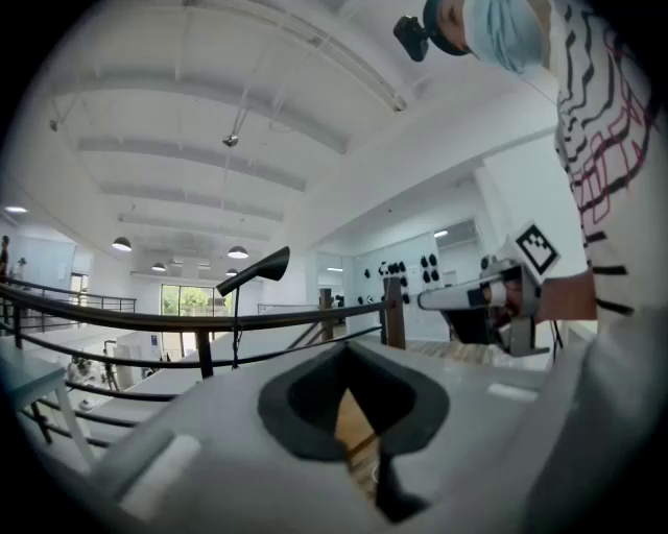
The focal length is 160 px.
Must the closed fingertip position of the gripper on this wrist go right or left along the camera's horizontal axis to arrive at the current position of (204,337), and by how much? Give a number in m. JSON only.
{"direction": "left", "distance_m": 0.711}

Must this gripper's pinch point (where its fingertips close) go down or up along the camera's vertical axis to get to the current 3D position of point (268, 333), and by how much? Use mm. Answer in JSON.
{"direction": "down", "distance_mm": 1023}

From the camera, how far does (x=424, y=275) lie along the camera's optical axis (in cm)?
344.9

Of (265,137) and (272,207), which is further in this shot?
(272,207)

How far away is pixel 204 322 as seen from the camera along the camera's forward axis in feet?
1.996

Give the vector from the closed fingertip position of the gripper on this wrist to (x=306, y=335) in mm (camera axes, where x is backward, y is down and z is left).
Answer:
(-2424, 1185, 587)

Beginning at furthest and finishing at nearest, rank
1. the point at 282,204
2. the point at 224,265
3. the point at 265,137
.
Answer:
the point at 224,265 → the point at 282,204 → the point at 265,137

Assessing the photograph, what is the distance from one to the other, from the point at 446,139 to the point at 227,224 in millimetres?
5784

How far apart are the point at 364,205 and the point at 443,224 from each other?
6.942 feet

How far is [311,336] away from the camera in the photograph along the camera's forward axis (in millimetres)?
2619

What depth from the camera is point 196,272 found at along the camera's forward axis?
4.945 metres

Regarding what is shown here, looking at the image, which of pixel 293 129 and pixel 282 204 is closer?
pixel 293 129

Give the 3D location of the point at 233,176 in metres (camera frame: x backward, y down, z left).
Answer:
(-2.887, -1.963, 2.409)

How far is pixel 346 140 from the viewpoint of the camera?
8.109ft

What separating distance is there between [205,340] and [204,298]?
6568 millimetres

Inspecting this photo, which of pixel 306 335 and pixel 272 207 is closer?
pixel 306 335

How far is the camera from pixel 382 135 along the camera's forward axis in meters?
2.081

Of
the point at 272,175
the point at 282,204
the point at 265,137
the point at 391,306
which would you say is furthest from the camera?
the point at 282,204

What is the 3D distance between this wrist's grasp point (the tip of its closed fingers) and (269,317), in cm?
86.9

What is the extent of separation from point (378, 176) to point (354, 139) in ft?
3.495

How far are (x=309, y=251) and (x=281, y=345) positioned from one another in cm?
238.0

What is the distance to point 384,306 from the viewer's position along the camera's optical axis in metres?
1.624

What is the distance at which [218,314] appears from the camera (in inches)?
207.63

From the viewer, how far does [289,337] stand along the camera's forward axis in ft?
7.739

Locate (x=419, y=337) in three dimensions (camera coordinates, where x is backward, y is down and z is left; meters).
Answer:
(-3.414, 1.815, -1.931)

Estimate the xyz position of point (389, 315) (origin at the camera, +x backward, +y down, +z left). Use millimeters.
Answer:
(-1651, 577, -550)

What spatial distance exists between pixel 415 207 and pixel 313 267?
3021 mm
